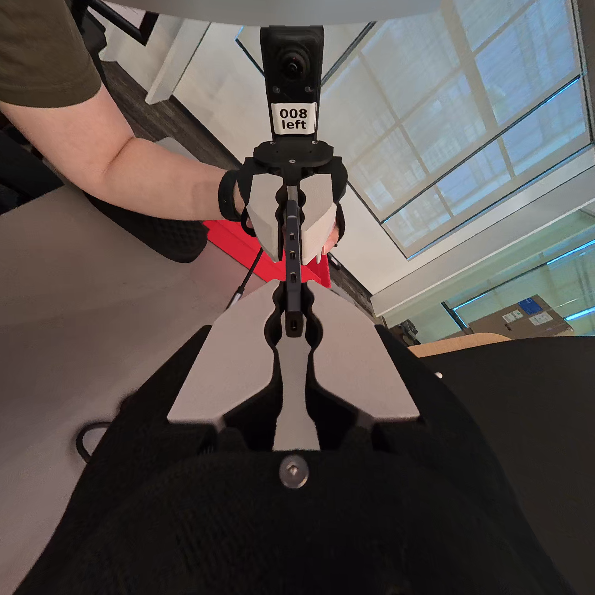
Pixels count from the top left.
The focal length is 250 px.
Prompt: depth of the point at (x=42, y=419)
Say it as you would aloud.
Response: Twenty-two centimetres.

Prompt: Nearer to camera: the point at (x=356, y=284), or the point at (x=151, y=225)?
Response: The point at (x=151, y=225).

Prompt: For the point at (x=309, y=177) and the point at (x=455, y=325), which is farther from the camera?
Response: The point at (x=455, y=325).

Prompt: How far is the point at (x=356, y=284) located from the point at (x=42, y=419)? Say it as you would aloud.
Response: Three hundred sixty-seven centimetres.

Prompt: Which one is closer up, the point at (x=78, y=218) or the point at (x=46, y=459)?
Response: The point at (x=46, y=459).

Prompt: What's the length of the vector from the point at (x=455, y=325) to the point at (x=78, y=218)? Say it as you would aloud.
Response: Five hundred one centimetres.

